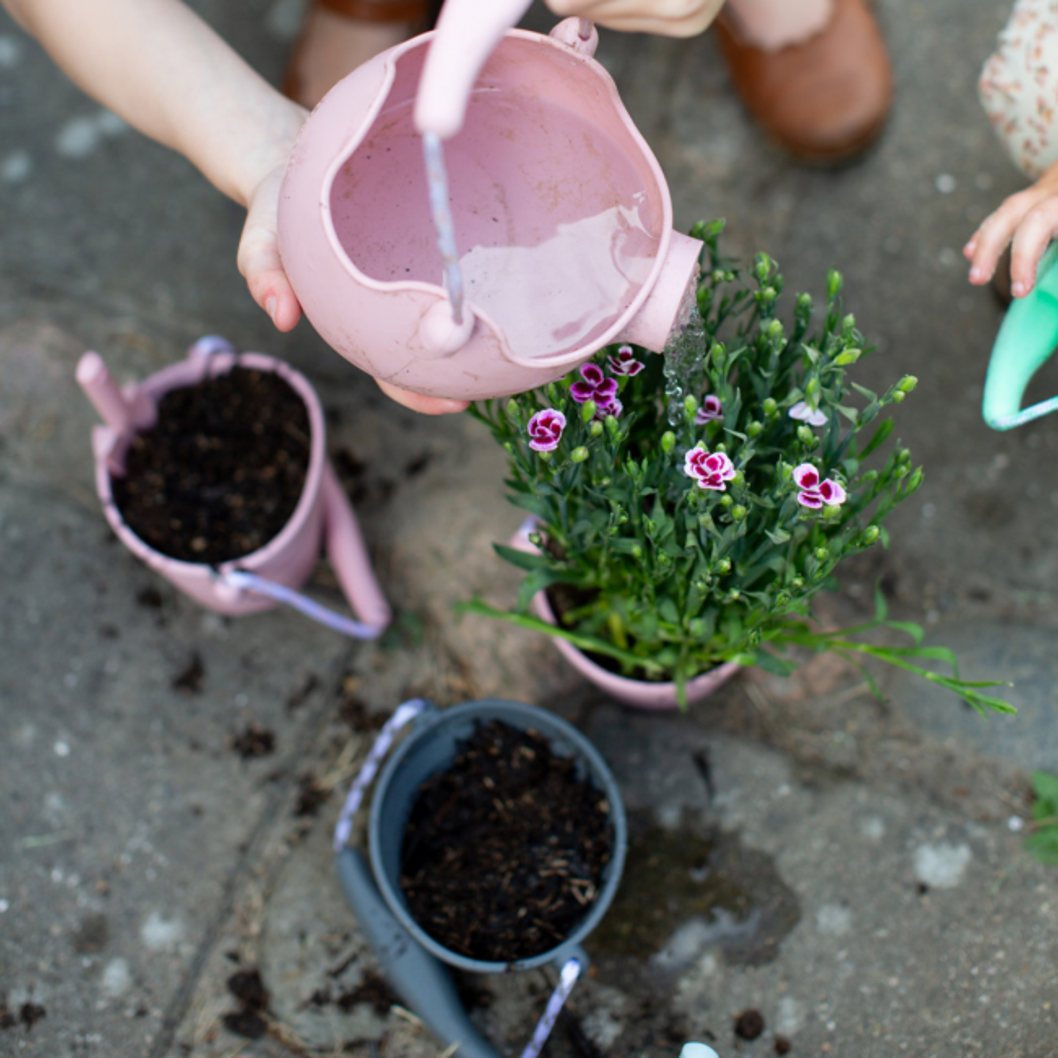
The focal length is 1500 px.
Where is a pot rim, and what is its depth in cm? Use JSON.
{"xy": [550, 734], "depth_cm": 75.8}
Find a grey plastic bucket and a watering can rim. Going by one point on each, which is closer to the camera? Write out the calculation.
Grey plastic bucket: pixel (384, 866), depth: about 72.5 cm
Watering can rim: pixel (435, 287), depth: about 55.0 cm
Comparison: 55.0 < 72.5
Closer to the camera: watering can rim
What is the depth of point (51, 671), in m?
0.841
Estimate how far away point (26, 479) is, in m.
0.889
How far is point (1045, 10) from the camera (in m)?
0.765
